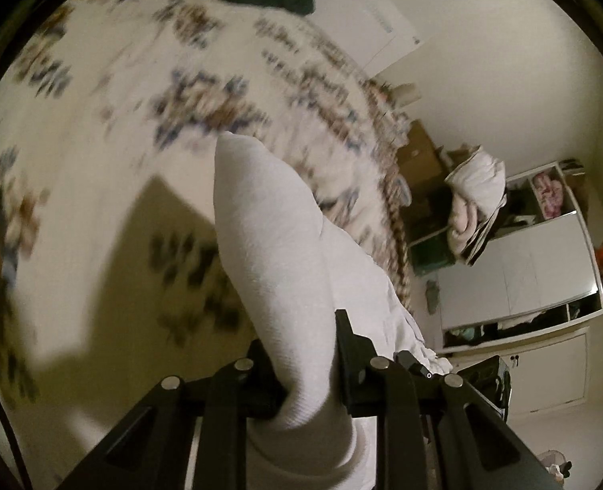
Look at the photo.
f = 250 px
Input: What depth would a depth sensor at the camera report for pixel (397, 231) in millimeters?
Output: roughly 624mm
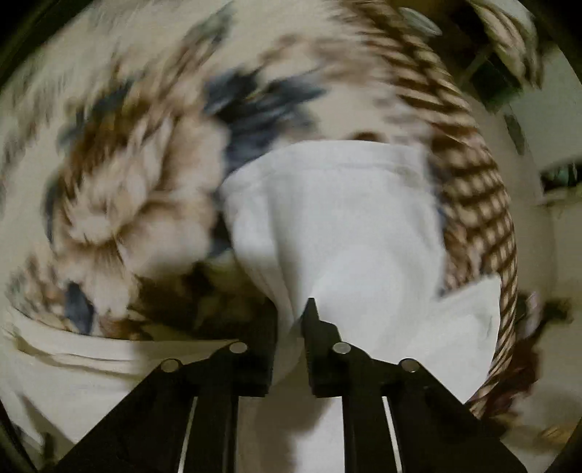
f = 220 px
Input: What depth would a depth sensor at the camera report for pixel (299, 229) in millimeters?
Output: roughly 138mm
